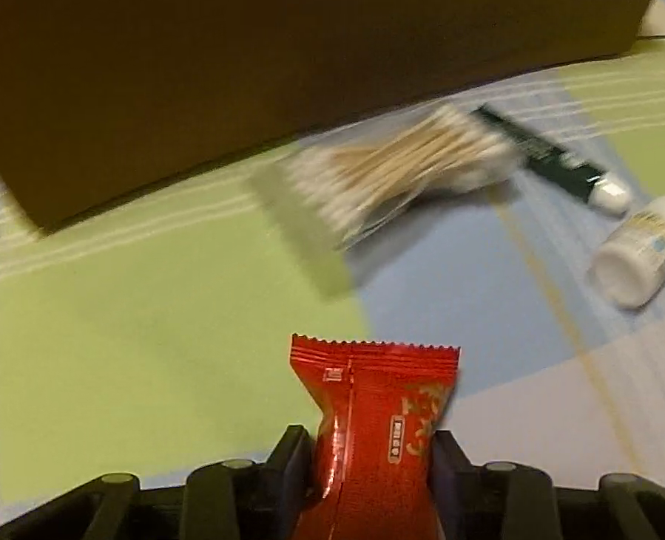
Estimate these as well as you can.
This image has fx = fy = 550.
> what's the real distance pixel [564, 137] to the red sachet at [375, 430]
roughly 18 cm
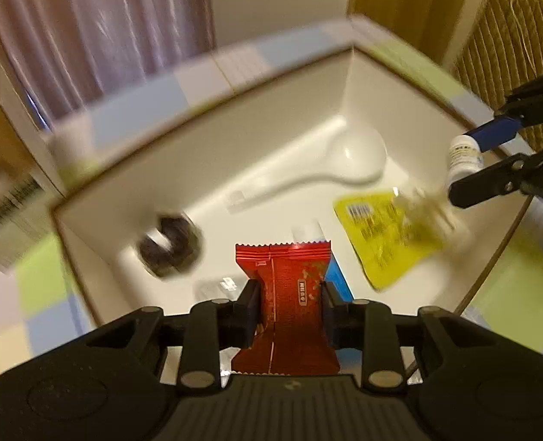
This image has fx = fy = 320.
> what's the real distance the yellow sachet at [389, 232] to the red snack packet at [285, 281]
roughly 20 cm
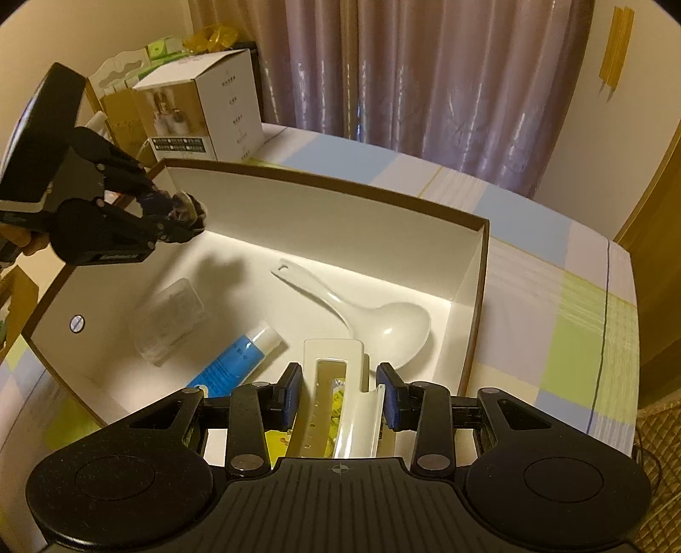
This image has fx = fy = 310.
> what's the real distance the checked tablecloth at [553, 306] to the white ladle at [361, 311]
roughly 23 cm
